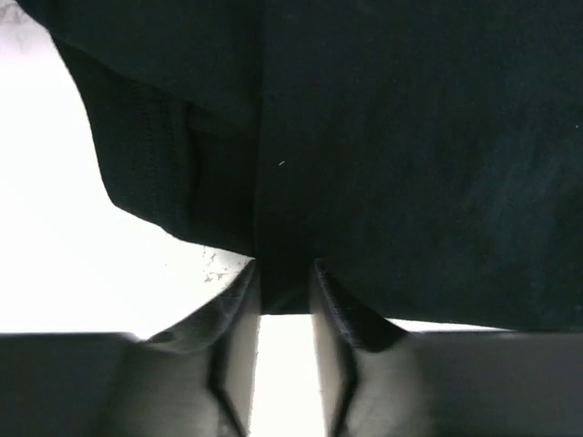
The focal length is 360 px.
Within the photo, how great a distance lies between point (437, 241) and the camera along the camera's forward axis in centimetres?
13.5

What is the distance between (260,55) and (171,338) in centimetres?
8.3

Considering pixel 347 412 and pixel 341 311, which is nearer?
pixel 347 412

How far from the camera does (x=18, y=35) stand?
12.4 centimetres

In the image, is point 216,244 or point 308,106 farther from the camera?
point 216,244

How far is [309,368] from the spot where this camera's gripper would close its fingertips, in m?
0.055

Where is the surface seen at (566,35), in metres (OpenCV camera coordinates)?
(0.090, -0.060, 0.115)

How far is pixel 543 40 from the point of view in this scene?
0.114m

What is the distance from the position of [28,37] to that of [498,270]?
0.648 ft

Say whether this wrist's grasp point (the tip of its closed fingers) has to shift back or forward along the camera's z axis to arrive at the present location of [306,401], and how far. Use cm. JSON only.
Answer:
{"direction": "forward", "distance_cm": 2.4}

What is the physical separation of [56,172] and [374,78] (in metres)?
0.122

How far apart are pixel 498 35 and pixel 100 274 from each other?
0.558ft

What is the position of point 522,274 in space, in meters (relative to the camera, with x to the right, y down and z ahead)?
(0.095, 0.023, 0.145)

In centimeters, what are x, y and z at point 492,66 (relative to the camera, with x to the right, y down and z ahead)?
(6.6, -5.0, 11.5)

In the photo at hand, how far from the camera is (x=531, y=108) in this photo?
0.393 feet

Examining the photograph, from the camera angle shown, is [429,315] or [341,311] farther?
[429,315]

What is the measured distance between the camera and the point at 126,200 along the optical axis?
12.8 centimetres

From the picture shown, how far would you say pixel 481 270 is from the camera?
14.3 cm

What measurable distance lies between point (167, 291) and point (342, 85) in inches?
4.27

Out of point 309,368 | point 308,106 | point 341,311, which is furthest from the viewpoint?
point 309,368

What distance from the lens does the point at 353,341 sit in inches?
2.66

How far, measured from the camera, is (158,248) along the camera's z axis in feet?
0.483

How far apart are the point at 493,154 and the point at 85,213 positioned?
0.155m

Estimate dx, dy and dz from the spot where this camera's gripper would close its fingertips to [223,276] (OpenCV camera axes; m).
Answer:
(-0.027, 0.004, 0.004)

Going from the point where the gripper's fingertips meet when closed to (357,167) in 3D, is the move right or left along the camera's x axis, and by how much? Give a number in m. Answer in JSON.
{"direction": "right", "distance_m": 0.025}

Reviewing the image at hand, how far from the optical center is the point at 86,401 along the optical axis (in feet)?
0.100

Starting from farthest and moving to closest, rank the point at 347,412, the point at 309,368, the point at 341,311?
the point at 309,368
the point at 341,311
the point at 347,412
